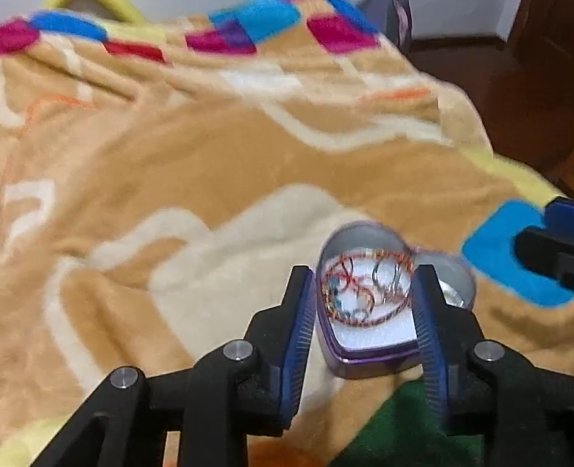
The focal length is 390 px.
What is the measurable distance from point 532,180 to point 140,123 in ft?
1.270

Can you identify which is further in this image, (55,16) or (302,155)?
(55,16)

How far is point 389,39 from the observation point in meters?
1.266

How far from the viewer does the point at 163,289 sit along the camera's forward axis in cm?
25.6

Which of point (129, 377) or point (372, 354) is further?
point (372, 354)

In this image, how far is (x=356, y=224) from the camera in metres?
0.260

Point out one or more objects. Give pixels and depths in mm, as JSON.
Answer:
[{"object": "purple heart-shaped tin", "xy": [364, 356], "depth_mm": 198}, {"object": "orange blanket", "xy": [175, 165], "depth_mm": 298}]

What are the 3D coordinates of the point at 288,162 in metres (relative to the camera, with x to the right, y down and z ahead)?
(0.001, -0.058, 0.314)

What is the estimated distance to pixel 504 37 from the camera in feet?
5.760

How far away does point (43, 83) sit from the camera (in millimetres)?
431

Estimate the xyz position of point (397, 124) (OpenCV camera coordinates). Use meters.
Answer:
(0.123, -0.122, 0.412)

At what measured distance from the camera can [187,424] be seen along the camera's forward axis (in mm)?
66

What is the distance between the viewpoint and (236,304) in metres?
0.252

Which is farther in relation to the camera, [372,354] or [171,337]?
[171,337]

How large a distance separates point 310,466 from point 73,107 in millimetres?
460

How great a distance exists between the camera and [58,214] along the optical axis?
289 millimetres

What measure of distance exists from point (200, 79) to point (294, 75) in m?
0.154

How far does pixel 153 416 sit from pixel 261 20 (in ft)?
2.265
